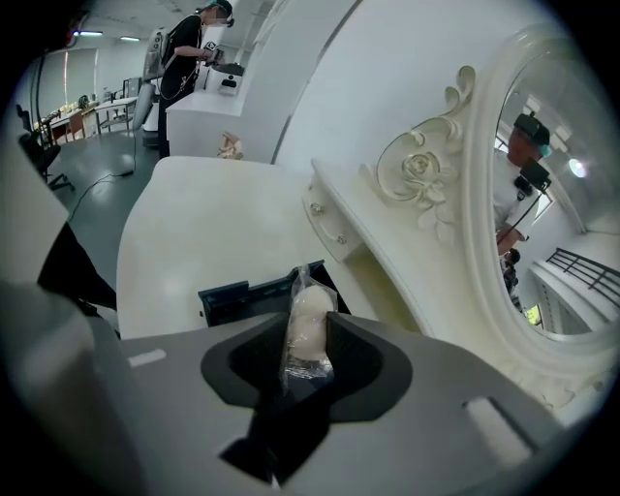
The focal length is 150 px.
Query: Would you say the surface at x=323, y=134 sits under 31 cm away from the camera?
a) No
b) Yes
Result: a) No
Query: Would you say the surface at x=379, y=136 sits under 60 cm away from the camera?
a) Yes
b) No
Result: a) Yes
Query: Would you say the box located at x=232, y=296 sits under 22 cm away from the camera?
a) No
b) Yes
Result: b) Yes
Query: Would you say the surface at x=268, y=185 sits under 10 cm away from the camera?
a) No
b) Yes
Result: a) No
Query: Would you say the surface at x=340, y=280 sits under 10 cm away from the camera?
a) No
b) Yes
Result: a) No
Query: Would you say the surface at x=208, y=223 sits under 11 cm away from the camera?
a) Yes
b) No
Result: b) No
